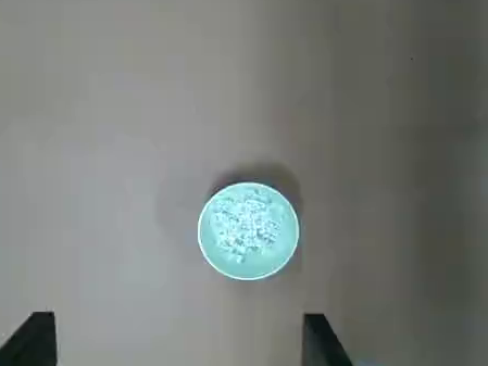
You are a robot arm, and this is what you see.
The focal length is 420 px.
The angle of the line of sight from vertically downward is 9 deg.
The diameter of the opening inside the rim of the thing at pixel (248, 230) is 12.6 cm.
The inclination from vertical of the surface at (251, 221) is 88 deg.
